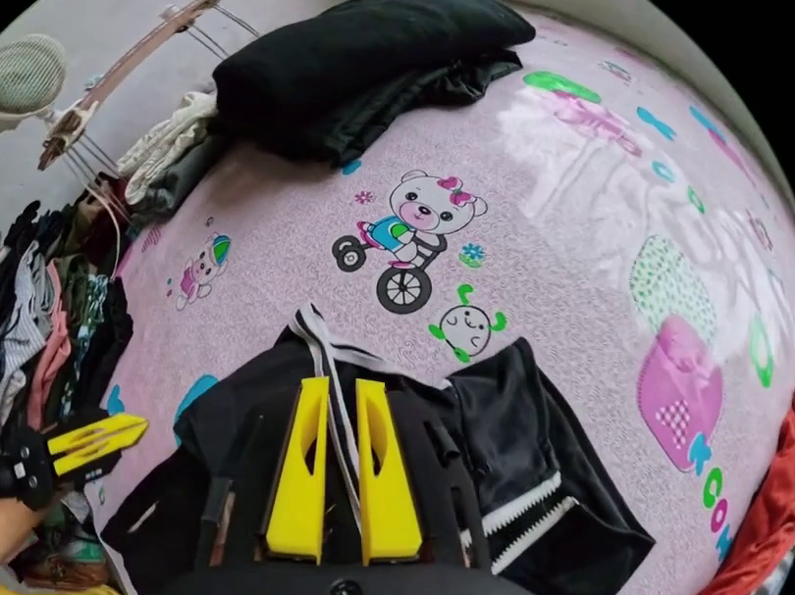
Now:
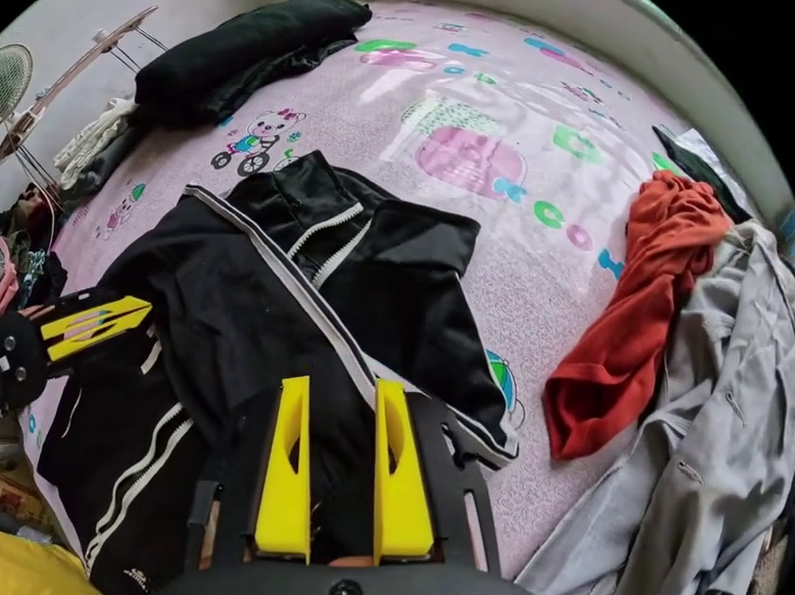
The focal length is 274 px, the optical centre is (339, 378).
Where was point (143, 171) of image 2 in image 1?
[229, 211]
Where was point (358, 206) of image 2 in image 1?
[557, 479]
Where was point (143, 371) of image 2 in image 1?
hidden
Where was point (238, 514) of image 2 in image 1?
on the gripper
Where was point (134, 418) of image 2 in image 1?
hidden
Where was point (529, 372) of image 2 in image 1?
out of view
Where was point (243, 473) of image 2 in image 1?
on the gripper
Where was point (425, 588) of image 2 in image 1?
on the gripper
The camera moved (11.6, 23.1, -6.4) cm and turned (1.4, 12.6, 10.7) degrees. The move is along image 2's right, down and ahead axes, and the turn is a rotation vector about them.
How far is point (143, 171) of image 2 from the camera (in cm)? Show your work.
In image 1: (229, 211)
Lens distortion: too large to triangulate
Estimated depth ≈ 40.1 cm
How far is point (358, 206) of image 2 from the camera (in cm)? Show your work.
In image 1: (557, 479)
Lens distortion: too large to triangulate
Estimated depth ≈ 25.4 cm
